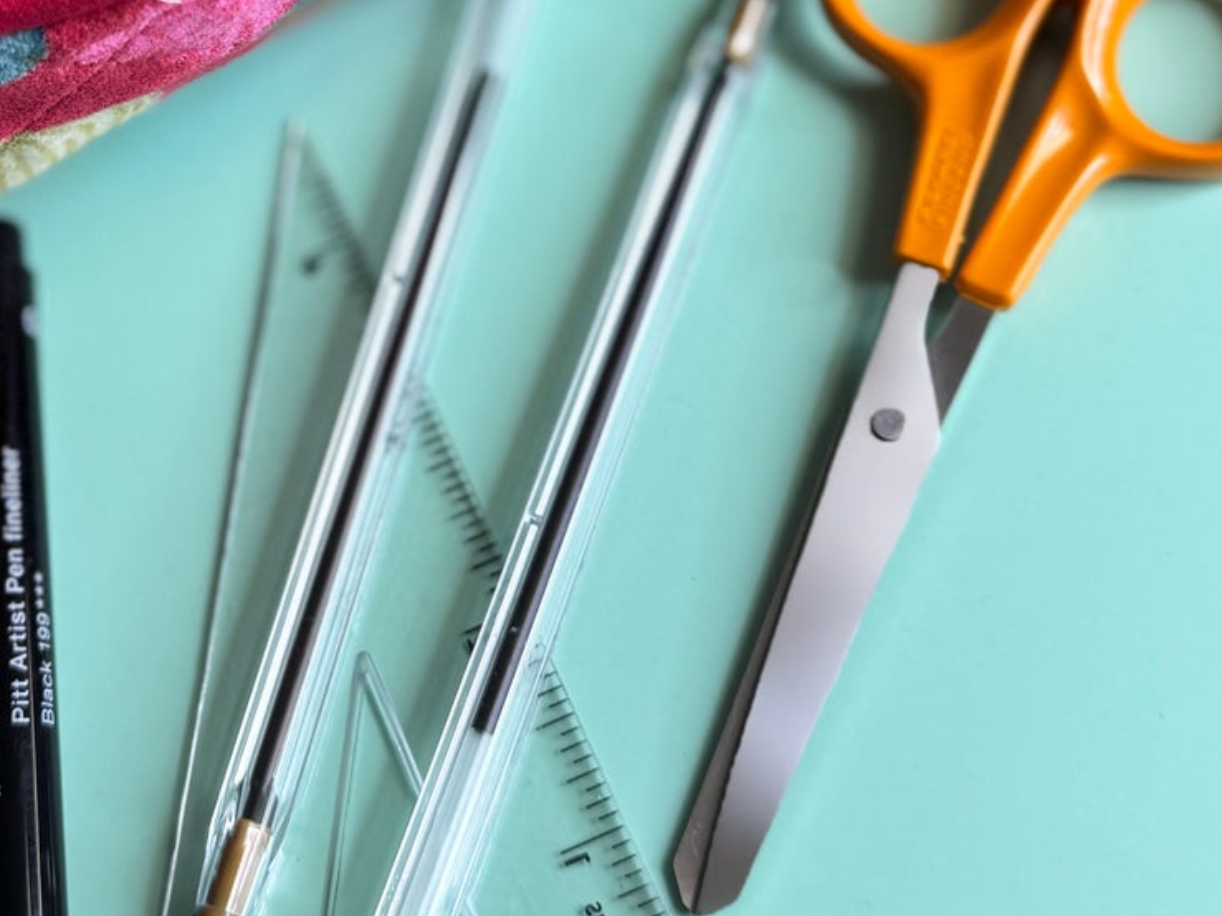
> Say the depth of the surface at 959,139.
It's about 0.381 m away.
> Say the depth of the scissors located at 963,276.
It's about 0.375 m away.
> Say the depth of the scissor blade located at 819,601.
It's about 0.364 m away.
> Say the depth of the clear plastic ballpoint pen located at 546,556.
It's about 0.371 m away.
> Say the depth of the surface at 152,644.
It's about 0.375 m away.
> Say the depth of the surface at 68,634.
It's about 0.376 m away.
